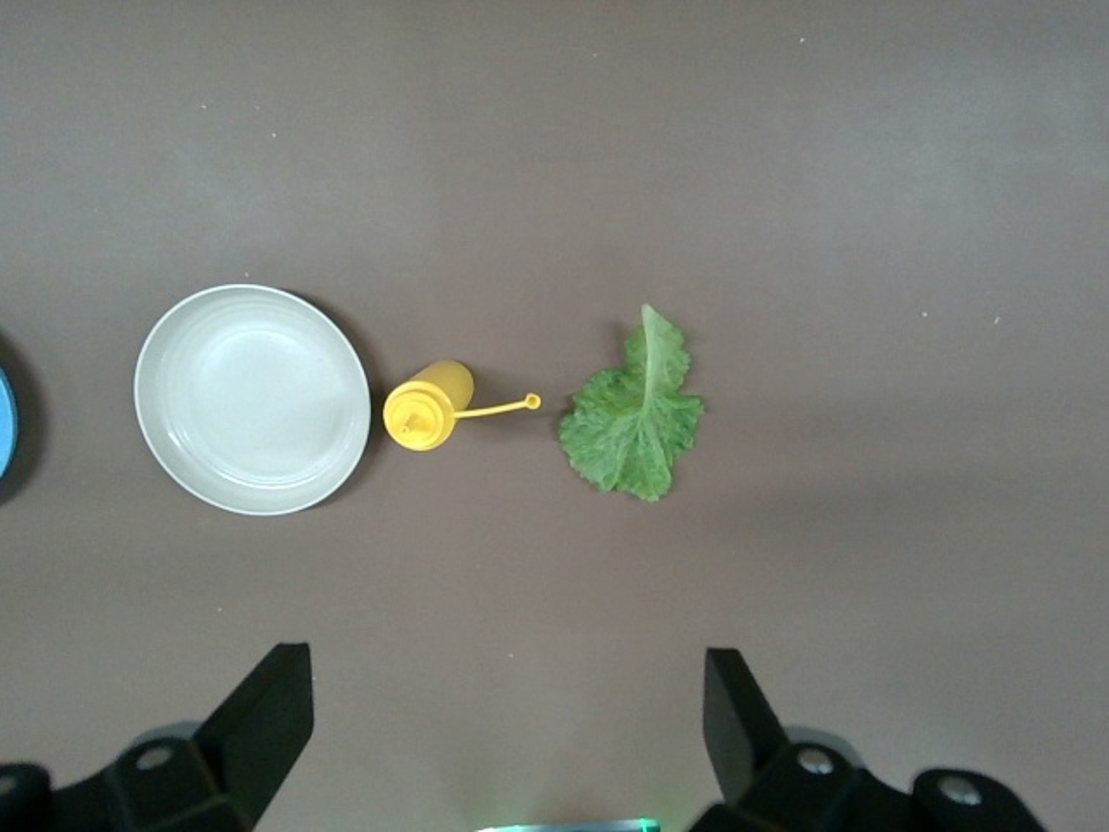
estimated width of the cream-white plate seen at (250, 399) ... 200 mm
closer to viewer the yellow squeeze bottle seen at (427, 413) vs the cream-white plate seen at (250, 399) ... the yellow squeeze bottle
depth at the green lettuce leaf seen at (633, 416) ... 573 mm
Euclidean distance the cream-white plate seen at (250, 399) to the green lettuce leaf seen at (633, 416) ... 332 mm
